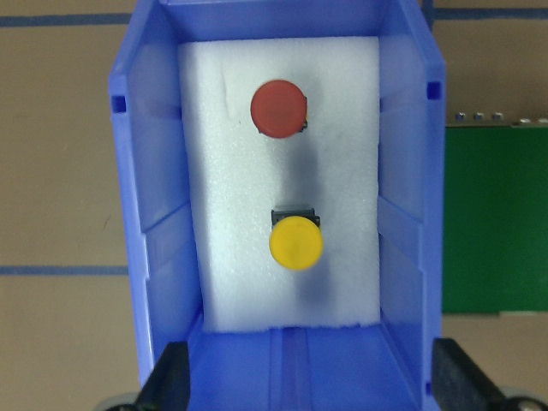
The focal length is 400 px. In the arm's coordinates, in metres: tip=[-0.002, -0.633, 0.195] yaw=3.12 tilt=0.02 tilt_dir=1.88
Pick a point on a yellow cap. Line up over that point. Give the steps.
Yellow cap: pixel (295, 237)
Spot straight below the gripper: (293, 265)
Gap right in the picture ≈ 0.002 m
Gap up in the picture ≈ 0.020 m
Picture right, in the arm's axes = (cos(yaw), sin(yaw)) = (cos(3.12), sin(3.12)) = (-1.000, 0.022)
Picture up, in the arm's axes = (-sin(yaw), cos(yaw)) = (-0.022, -1.000)
Move = gap right × picture right + gap up × picture up = 0.002 × (-1.000, 0.022) + 0.020 × (-0.022, -1.000) = (-0.002, -0.020) m
Goal = tip + move = (-0.002, -0.633) + (-0.002, -0.020) = (-0.004, -0.653) m
Distance to move = √((-0.002)² + (-0.020)²) = 0.02010 m
Lined up before the move (within 0.02 m)? 0.02010 ≥ 0.02, so no
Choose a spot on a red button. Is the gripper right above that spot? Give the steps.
Red button: pixel (278, 103)
Spot straight below the gripper: (293, 265)
Gap right in the picture ≈ -0.008 m
Gap up in the picture ≈ 0.112 m
Picture right, in the arm's axes = (cos(yaw), sin(yaw)) = (cos(3.12), sin(3.12)) = (-1.000, 0.022)
Picture up, in the arm's axes = (-sin(yaw), cos(yaw)) = (-0.022, -1.000)
Move = gap right × picture right + gap up × picture up = -0.008 × (-1.000, 0.022) + 0.112 × (-0.022, -1.000) = (0.006, -0.112) m
Goal = tip + move = (-0.002, -0.633) + (0.006, -0.112) = (0.004, -0.745) m
Distance to move = √(0.006² + (-0.112)²) = 0.112 m
Lined up (within 0.02 m)? 0.112 ≥ 0.02, so no
